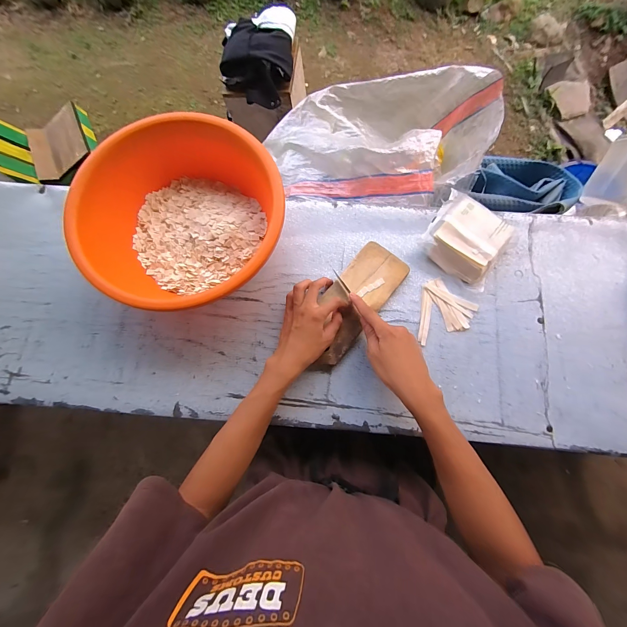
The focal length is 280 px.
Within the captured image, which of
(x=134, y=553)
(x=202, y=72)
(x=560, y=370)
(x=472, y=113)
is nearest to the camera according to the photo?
(x=134, y=553)

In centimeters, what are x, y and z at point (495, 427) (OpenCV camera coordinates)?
(28.5, 17.8, 43.6)

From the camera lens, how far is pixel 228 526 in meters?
0.279

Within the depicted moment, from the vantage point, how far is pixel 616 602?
41.63 inches

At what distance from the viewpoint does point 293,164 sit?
67.4 centimetres

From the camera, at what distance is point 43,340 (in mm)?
492

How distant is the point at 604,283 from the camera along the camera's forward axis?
0.476 metres

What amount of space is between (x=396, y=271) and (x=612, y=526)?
58.26 inches

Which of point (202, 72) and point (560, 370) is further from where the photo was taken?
point (202, 72)

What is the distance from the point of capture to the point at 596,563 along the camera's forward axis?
3.552 ft

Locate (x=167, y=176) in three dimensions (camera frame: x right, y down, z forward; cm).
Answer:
(-26.4, -24.8, 50.5)

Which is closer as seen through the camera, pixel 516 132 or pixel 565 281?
pixel 565 281

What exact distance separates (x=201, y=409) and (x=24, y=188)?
0.575 metres

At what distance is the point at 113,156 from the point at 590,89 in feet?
7.666

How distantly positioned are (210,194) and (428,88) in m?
0.540

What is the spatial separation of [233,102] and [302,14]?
4.420 ft

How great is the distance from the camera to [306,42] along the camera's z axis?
1.825m

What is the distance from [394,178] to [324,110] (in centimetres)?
25.0

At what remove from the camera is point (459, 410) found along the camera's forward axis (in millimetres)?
444

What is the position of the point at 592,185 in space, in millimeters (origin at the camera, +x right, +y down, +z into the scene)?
(741, -340, 741)

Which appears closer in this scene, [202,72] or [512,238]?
[512,238]

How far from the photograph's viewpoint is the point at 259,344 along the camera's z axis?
0.479 m

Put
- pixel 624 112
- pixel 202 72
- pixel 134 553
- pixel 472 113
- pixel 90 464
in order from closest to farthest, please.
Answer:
pixel 134 553 < pixel 472 113 < pixel 90 464 < pixel 624 112 < pixel 202 72
